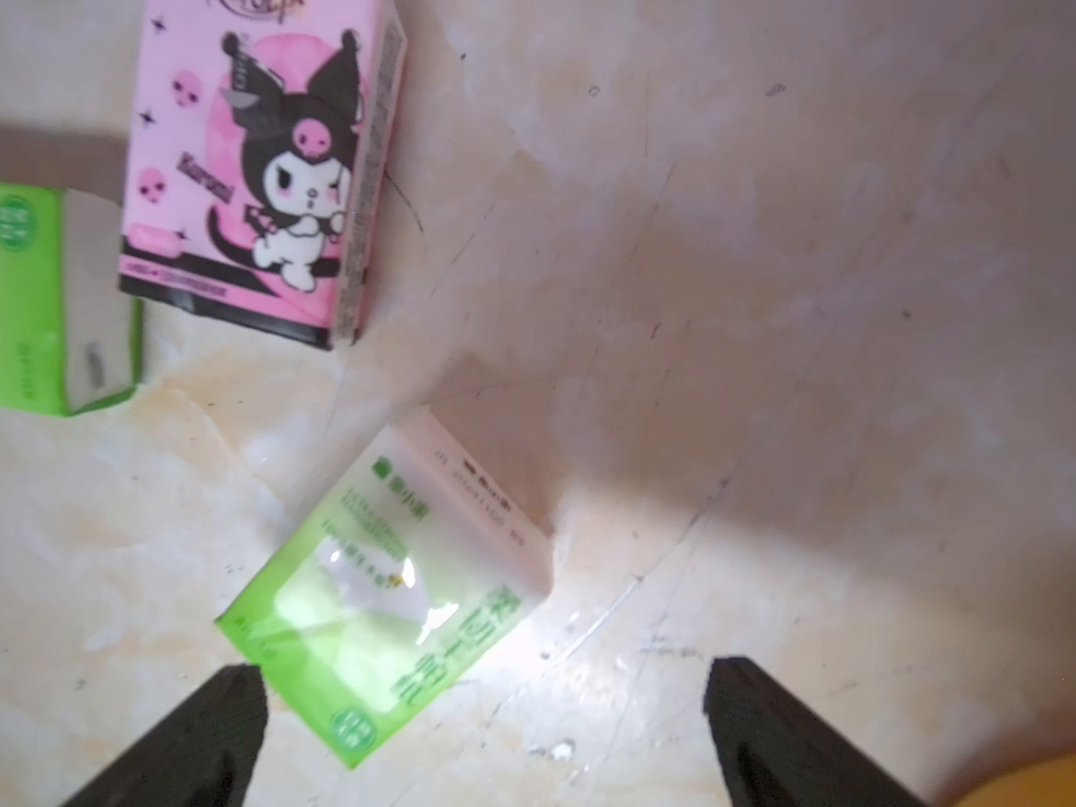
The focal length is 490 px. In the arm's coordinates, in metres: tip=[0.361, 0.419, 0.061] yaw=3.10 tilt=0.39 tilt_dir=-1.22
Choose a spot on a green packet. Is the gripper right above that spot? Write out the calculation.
Green packet: pixel (410, 571)
Where the gripper would land: (491, 652)
Offset right in the image ≈ -0.018 m
Offset up in the image ≈ 0.017 m
Image right, in the arm's axes = (cos(yaw), sin(yaw)) = (cos(3.10), sin(3.10)) = (-0.999, 0.042)
Image up, in the arm's axes = (-sin(yaw), cos(yaw)) = (-0.042, -0.999)
Move = offset right * image right + offset up * image up = -0.018 * (-0.999, 0.042) + 0.017 * (-0.042, -0.999) = (0.017, -0.018) m
Target = tip + move = (0.361, 0.419) + (0.017, -0.018) = (0.378, 0.401) m
Length of the move = sqrt(0.017^2 + (-0.018)^2) = 0.025 m
Lined up (within 0.02 m)? 0.025 >= 0.02, so no
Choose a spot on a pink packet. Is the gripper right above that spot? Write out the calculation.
Pink packet: pixel (266, 85)
Where the gripper would land: (491, 652)
Offset right in the image ≈ -0.047 m
Offset up in the image ≈ 0.115 m
Image right, in the arm's axes = (cos(yaw), sin(yaw)) = (cos(3.10), sin(3.10)) = (-0.999, 0.042)
Image up, in the arm's axes = (-sin(yaw), cos(yaw)) = (-0.042, -0.999)
Move = offset right * image right + offset up * image up = -0.047 * (-0.999, 0.042) + 0.115 * (-0.042, -0.999) = (0.042, -0.117) m
Target = tip + move = (0.361, 0.419) + (0.042, -0.117) = (0.403, 0.302) m
Length of the move = sqrt(0.042^2 + (-0.117)^2) = 0.124 m
Lined up (within 0.02 m)? 0.124 >= 0.02, so no
